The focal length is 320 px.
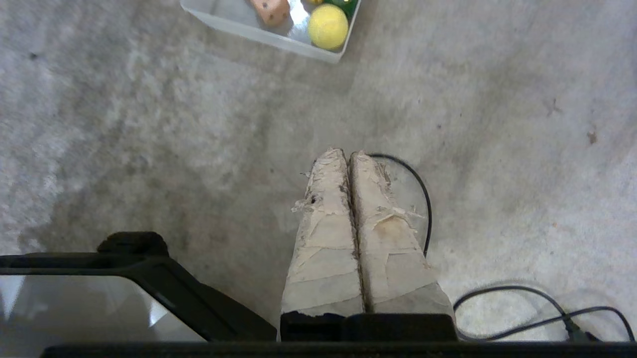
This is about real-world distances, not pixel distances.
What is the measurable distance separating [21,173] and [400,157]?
0.69 m

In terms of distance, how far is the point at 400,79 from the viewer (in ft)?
1.79

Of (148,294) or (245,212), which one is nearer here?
(148,294)

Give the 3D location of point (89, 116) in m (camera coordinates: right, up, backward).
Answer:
(-0.417, 0.119, -0.575)

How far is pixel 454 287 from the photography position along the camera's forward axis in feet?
1.81

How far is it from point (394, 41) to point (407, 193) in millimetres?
261

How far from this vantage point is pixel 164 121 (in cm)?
56.9

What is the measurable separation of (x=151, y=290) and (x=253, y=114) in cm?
33.2

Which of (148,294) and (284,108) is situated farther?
(284,108)

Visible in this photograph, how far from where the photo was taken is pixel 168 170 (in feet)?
1.87

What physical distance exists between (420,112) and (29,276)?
1.839ft

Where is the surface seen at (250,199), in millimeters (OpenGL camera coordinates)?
(-123, -31, -566)

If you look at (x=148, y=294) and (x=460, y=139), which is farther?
(x=460, y=139)

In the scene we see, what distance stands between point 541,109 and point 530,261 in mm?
260

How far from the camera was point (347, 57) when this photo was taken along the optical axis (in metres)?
0.55

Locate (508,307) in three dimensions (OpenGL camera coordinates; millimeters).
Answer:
(327, -218, -550)

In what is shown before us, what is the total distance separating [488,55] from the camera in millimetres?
538

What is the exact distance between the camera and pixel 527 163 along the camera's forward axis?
0.54m

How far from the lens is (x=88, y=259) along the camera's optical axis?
351 mm

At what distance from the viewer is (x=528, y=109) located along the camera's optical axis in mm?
537

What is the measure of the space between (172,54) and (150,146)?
0.17 metres
